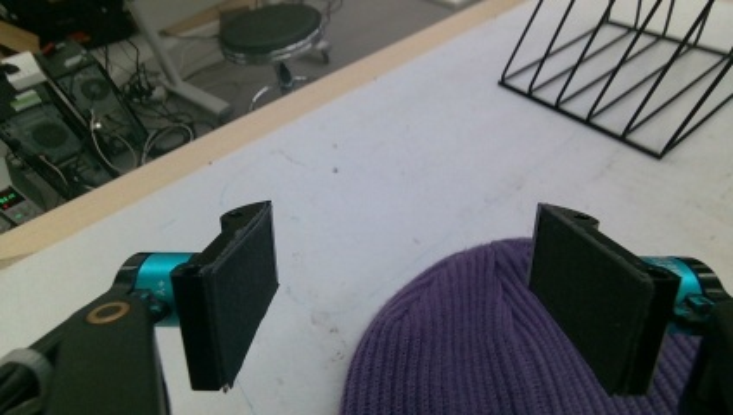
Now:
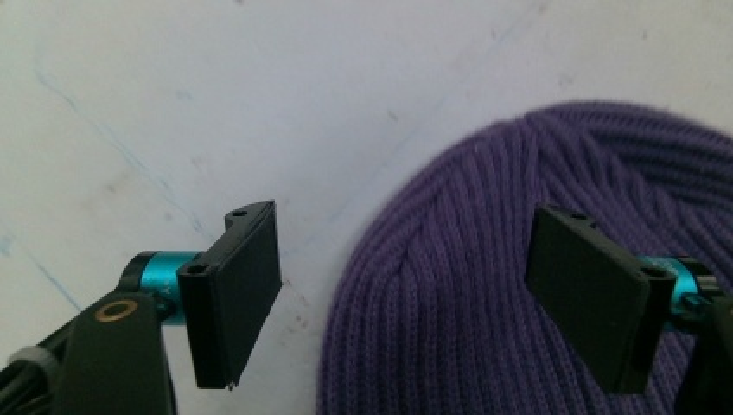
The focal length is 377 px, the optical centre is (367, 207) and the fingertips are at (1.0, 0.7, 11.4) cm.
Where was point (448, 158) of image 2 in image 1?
[442, 262]
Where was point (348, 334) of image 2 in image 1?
[366, 352]
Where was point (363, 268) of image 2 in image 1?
[381, 317]
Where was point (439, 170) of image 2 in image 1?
[435, 268]
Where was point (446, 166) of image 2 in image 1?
[440, 267]
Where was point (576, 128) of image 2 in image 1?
[520, 251]
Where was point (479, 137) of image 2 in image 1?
[461, 252]
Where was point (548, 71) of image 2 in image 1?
[519, 223]
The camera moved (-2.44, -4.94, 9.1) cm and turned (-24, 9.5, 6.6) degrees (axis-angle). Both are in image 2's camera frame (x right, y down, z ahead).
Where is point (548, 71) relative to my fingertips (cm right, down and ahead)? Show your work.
In image 1: (519, 223)
Lens distortion: small
With the camera's turn undone = (519, 223) rotated by (24, -9.5, -6.6) degrees = (450, 46)
Disparity in x = 450 - 548 = -98 px
Pixels from centre = 450 - 367 = 83 px
Depth = (focal length * move right - pixels from centre * move ahead) / disparity = (377 * (-2.44) - 83 * 9.1) / (-98) = (-919.88 - 755.3) / (-98) = -1675.18 / (-98) = 17.1 cm
Right of the camera = (x - centre x) * depth / focal length = (548 - 367) * 17.1 / 377 = 8.2 cm
Down from the camera = (y - centre y) * depth / focal length = (71 - 207) * 17.1 / 377 = -6.2 cm
Offset = (right, down, depth) - fingertips = (8.2, -6.2, 17.1) - (1.0, 0.7, 11.4) = (7.2, -6.9, 5.7) cm
Between the fingers? no
